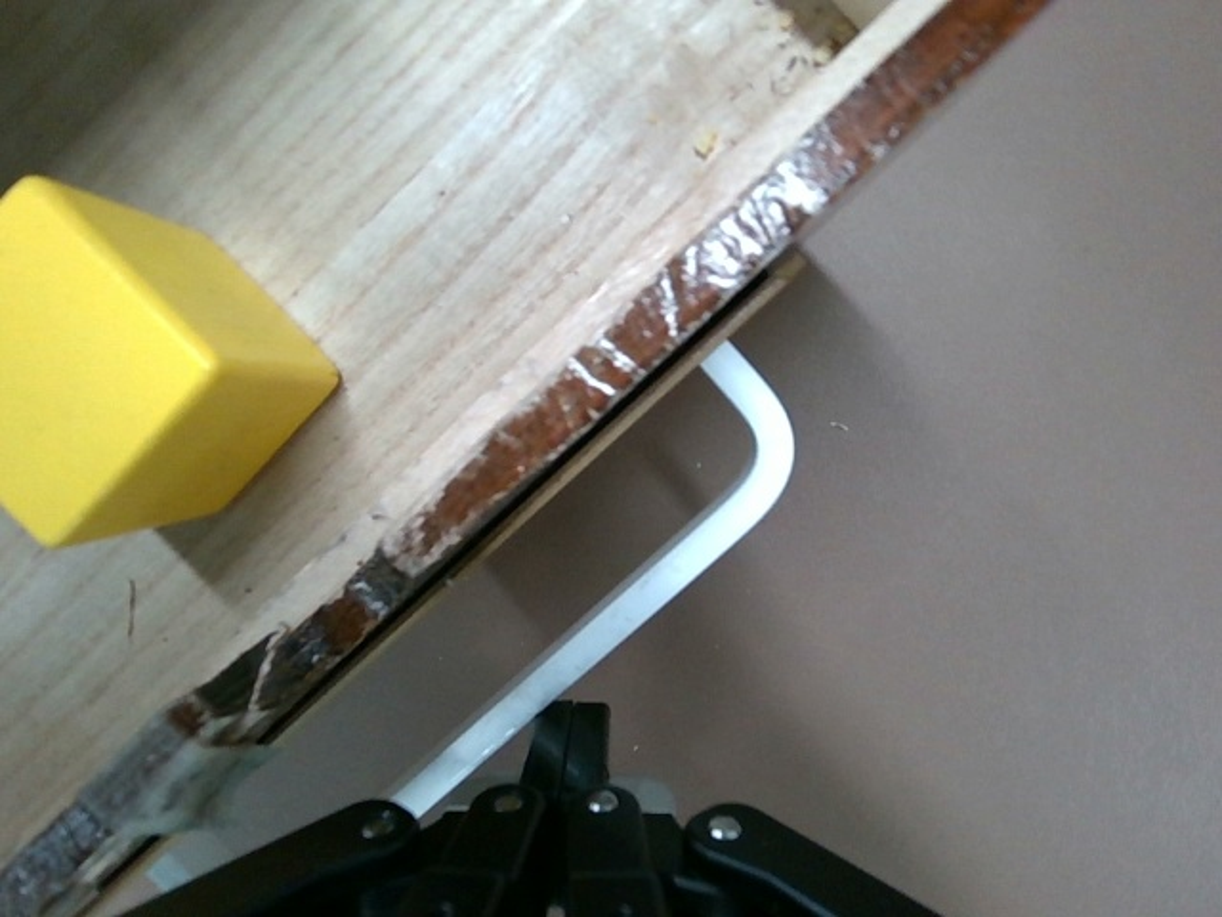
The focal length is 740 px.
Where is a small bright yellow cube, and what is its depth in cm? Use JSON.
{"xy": [159, 377], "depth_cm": 13.2}
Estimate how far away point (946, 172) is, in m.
0.272
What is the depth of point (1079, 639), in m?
0.276
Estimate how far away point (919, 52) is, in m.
0.090
